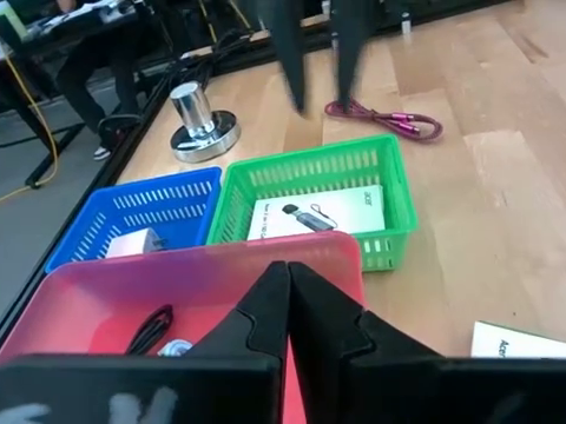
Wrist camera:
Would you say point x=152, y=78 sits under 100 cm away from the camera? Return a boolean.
False
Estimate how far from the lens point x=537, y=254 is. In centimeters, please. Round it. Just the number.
28
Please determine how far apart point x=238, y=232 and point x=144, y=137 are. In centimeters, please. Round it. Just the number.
34
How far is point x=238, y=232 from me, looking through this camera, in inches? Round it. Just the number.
13
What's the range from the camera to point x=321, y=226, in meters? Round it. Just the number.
0.33
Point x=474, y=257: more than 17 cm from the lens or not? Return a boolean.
True
